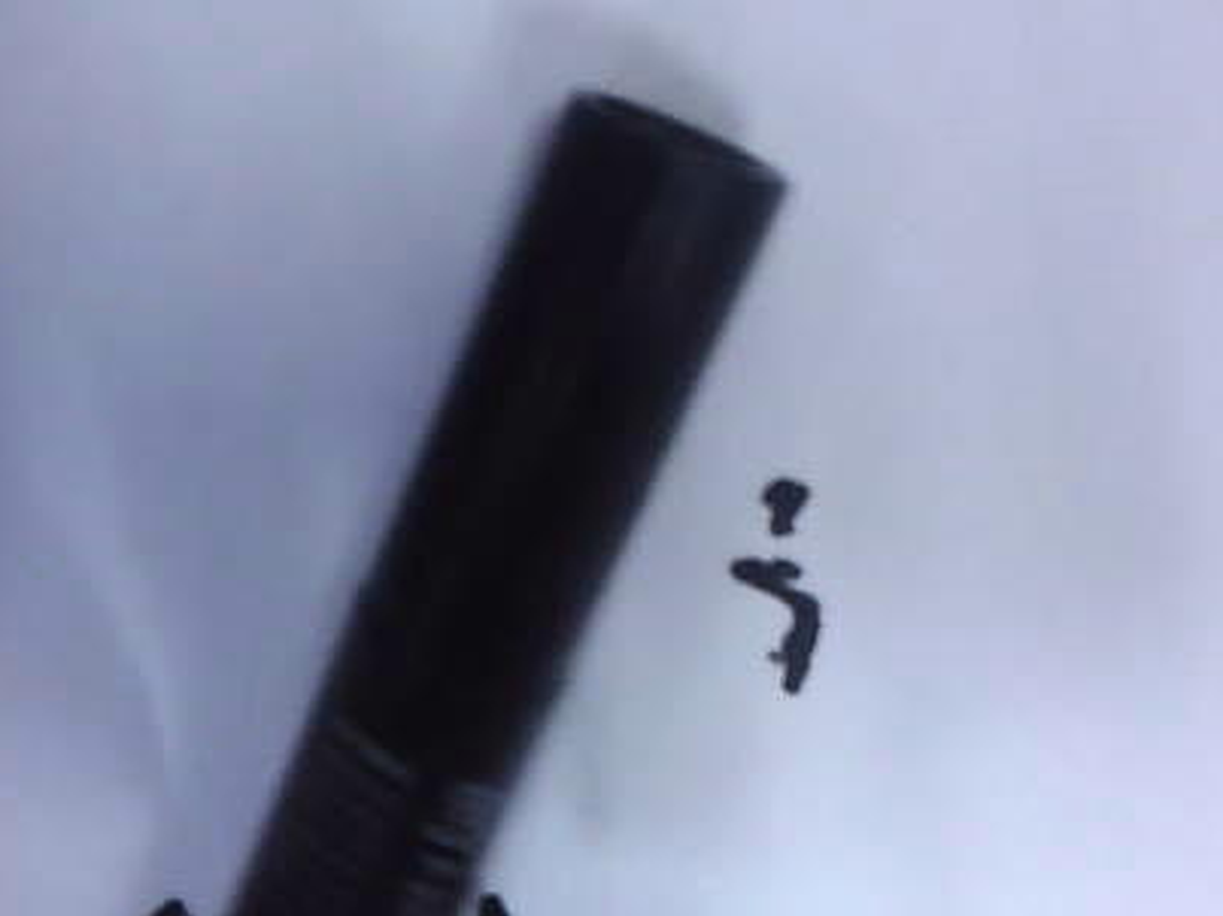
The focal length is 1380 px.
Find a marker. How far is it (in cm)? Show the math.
Location: (505, 599)
Opposite edges: (369, 572), (571, 656)
Size in the image = sqrt((571 - 369)^2 + (656 - 572)^2) = 219 px
Real size: about 1.6 cm
Distance from the camera = focal length * real size / size in the image = 1380 * 1.6 / 219 = 10.1 cm
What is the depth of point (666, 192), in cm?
9.0
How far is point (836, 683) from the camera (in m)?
0.10
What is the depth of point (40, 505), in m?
0.11
